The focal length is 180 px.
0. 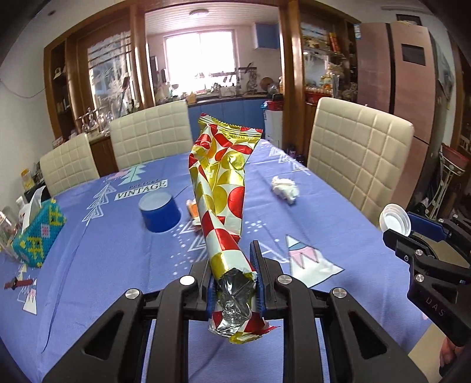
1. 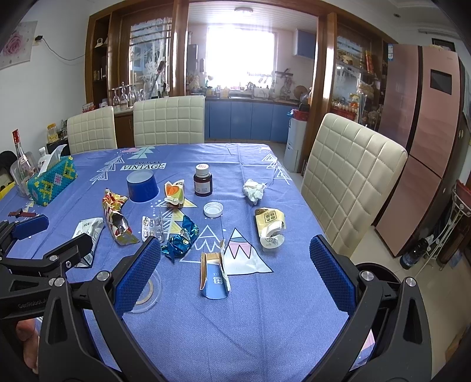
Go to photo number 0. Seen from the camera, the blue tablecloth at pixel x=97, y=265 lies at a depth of 25.5 centimeters.
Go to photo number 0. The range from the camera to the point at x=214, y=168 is 15.0 centimeters.
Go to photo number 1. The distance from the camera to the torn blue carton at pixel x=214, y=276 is 25.0 centimeters.
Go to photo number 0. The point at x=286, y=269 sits 23.9 centimeters from the camera.
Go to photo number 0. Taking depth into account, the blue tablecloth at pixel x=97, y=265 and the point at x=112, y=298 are 9.0 centimeters apart.
